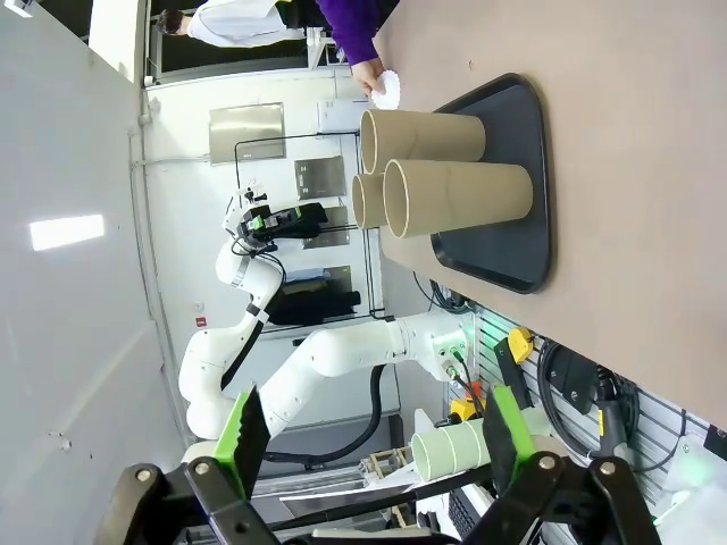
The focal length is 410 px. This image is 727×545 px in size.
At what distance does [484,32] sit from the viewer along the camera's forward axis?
1.520 feet

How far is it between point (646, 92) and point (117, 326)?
3653mm

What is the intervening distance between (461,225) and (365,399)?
4.397 metres

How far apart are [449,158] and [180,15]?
100.77 inches

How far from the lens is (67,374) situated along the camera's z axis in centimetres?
212.3

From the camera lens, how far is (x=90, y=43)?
3.244m

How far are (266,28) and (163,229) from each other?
261.2 cm

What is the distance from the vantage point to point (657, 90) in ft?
0.788

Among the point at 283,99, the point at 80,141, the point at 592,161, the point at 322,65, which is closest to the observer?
the point at 592,161

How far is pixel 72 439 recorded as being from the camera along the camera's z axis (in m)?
1.947

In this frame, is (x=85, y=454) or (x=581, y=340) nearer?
(x=581, y=340)

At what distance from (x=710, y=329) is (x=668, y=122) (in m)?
0.161

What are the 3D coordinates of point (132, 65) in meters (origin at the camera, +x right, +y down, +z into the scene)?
(-2.459, -2.300, 3.424)

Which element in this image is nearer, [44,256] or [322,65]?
[44,256]

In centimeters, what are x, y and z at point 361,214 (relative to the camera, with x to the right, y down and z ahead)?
(-0.6, -10.5, 61.9)

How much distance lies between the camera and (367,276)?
13.981 ft

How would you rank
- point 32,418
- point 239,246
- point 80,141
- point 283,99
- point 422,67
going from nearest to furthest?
1. point 422,67
2. point 239,246
3. point 32,418
4. point 80,141
5. point 283,99

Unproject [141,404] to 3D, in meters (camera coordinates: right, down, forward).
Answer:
(-1.991, 1.080, 3.180)

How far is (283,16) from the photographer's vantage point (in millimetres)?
2065

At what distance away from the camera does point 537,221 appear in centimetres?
43.7

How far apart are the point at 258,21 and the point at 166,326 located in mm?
3256

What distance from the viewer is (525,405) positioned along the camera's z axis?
740 mm

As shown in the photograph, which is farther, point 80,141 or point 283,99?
point 283,99
